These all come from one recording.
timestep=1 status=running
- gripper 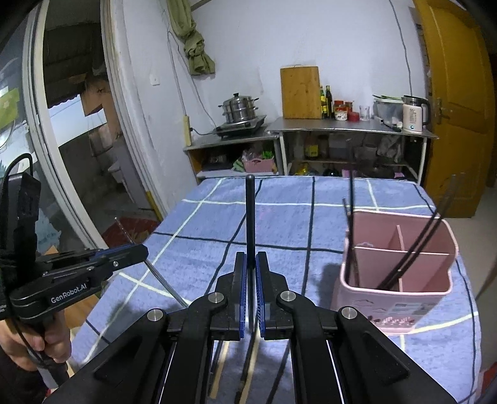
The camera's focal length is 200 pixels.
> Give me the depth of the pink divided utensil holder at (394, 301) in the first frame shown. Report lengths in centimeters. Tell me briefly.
14.5 cm, roughly.
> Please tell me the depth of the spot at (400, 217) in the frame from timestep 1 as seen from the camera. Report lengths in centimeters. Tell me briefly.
Looks like 19.2 cm.
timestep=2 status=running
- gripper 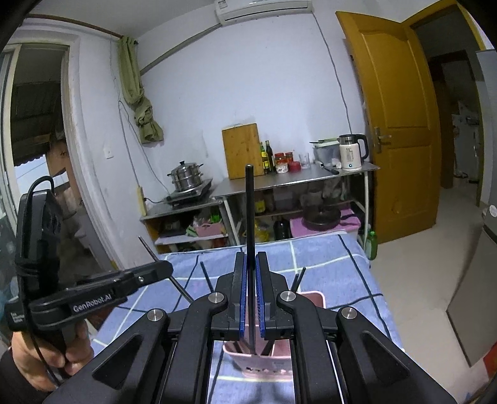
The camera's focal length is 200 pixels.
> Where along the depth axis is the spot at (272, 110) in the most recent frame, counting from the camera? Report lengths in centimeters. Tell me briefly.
It's about 151.0 cm away.
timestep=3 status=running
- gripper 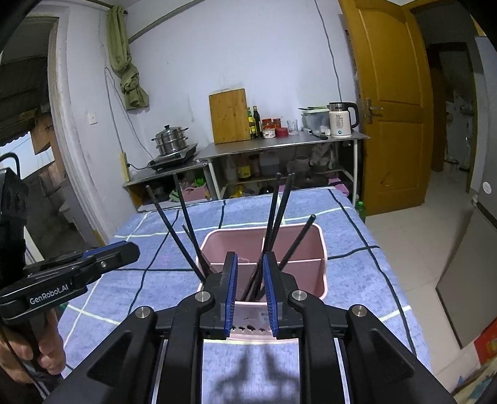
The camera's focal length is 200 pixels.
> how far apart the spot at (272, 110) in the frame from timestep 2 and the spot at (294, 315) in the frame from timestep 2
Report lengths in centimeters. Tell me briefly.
Around 166.3 cm, point to point.
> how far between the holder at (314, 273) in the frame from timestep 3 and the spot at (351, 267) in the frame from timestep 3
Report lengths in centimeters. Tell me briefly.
Best guess: 15.0 cm.
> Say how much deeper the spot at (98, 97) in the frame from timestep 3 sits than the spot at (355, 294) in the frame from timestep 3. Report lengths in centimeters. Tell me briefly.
Approximately 74.9 cm.
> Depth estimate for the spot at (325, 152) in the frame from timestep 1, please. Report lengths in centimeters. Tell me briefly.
Its depth is about 145.7 cm.
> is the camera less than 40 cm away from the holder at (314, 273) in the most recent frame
Yes.
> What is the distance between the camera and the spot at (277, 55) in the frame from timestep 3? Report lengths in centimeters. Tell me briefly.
Maybe 126.4 cm.
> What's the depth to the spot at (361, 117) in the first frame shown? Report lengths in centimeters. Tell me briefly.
Roughly 123.1 cm from the viewpoint.
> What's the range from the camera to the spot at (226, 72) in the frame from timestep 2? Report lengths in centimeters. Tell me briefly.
Looks like 142.7 cm.
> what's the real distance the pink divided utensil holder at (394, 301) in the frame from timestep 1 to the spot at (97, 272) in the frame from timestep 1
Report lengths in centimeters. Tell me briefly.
Looks like 27.6 cm.
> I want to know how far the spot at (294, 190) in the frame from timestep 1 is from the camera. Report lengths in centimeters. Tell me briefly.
Depth: 54.4 cm.
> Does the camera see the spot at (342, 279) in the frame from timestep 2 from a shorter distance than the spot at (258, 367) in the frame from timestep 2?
No.
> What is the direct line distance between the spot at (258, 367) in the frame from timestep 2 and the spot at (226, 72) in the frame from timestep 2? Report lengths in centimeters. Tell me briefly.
It comes to 184.2 cm.
